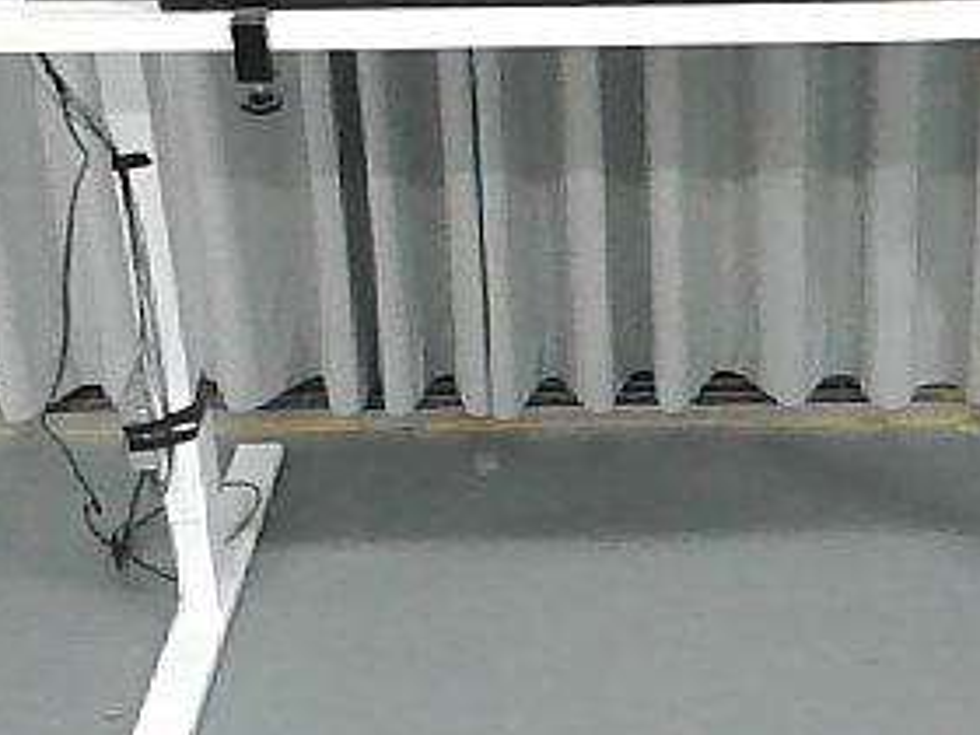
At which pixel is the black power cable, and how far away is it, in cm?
(169, 421), 193.2 cm
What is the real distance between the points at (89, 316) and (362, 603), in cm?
62.2
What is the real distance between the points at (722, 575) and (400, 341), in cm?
56.6
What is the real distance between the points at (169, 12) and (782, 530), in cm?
112.4
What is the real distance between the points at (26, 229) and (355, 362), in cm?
47.7
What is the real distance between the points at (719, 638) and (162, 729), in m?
0.63
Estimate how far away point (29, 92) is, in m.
2.32
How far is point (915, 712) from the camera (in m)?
1.96
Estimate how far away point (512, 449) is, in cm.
243.3
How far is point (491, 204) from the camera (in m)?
2.28
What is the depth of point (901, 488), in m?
2.37
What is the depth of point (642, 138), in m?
2.32
